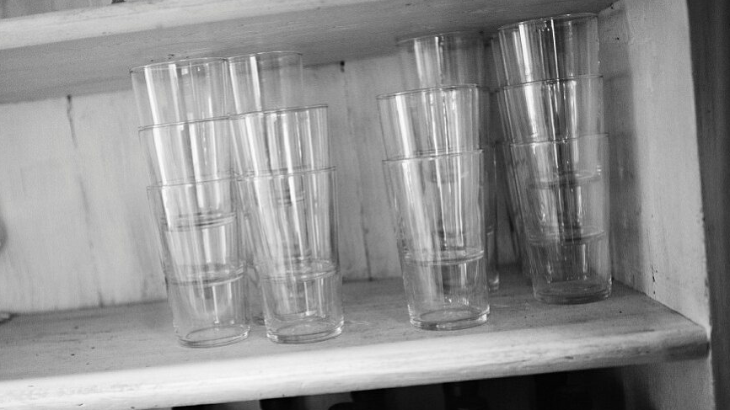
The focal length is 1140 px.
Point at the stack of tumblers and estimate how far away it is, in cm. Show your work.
Pixel: (557, 153)
Opposite edges: (544, 19), (571, 303)
Span in the image = sqrt((571 - 544)^2 + (303 - 19)^2) = 285 px
Actual span: about 22.2 cm
Distance = focal length * actual span / span in the image = 1140 * 22.2 / 285 = 88.8 cm
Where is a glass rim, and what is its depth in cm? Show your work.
Pixel: (433, 89)
Opposite edges: (376, 96), (487, 87)
Span in the image = sqrt((487 - 376)^2 + (96 - 87)^2) = 111 px
Actual span: about 8.4 cm
Distance = focal length * actual span / span in the image = 1140 * 8.4 / 111 = 86.3 cm
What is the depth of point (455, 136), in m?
0.860
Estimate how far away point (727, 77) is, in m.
0.765
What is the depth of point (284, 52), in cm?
93.0
